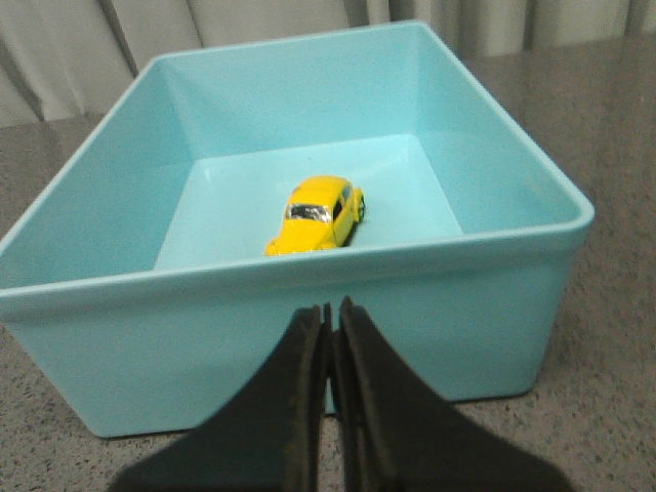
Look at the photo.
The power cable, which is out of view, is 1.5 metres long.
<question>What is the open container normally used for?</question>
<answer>It is normally used for holding or storing things.</answer>
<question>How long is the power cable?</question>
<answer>1.5 metres</answer>
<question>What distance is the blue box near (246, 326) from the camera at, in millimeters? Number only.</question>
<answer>204</answer>
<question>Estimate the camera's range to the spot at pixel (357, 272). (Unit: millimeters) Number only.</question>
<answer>189</answer>
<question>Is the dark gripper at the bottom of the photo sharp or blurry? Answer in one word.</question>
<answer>Blurry</answer>
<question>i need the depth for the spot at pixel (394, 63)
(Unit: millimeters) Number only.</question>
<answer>452</answer>
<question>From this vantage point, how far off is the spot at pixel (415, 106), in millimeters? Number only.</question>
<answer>470</answer>
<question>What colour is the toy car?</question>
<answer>The toy car is yellow.</answer>
